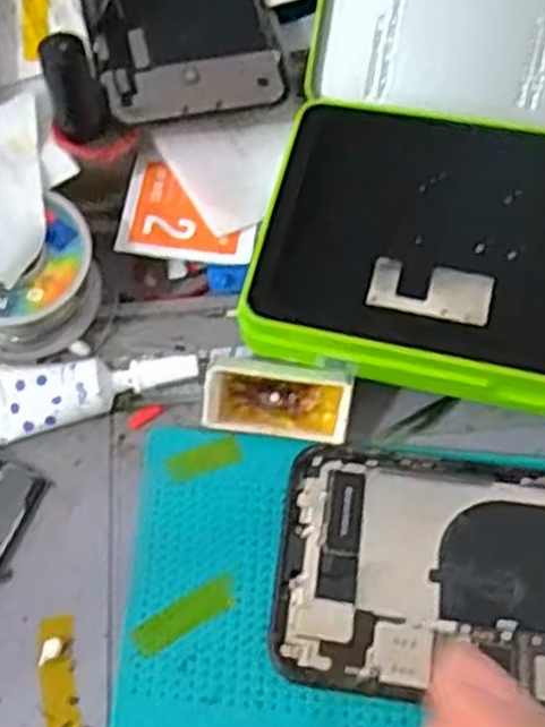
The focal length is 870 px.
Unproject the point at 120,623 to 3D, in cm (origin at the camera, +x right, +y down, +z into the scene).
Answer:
(-4.6, 7.9, 26.6)

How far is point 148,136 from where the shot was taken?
32.9 cm

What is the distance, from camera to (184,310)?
32.5cm

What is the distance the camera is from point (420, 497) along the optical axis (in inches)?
11.09

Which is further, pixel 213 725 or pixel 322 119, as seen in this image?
pixel 322 119

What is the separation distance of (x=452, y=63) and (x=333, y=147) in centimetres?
5.8

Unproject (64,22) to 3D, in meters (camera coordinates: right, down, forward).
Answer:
(-0.082, -0.135, 0.337)

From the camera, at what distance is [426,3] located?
32.8 cm

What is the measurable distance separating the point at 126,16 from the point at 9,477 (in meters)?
0.183

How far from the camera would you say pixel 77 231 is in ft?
0.987

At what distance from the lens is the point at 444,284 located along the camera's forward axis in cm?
29.8

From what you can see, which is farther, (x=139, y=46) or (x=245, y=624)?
(x=139, y=46)

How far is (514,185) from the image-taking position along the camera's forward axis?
0.315 m

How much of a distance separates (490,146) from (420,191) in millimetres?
34

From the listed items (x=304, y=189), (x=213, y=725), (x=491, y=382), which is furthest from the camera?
(x=304, y=189)

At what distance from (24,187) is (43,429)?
3.38 inches

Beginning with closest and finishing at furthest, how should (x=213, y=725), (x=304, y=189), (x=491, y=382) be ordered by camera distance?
(x=213, y=725), (x=491, y=382), (x=304, y=189)

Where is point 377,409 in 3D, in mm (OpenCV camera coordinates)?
(37, 16, 307)

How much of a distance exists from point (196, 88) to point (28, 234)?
0.089 m

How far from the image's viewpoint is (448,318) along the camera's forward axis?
11.48 inches

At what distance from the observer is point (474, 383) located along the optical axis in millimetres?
282

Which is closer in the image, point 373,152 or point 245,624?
point 245,624

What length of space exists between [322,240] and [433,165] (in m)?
0.054
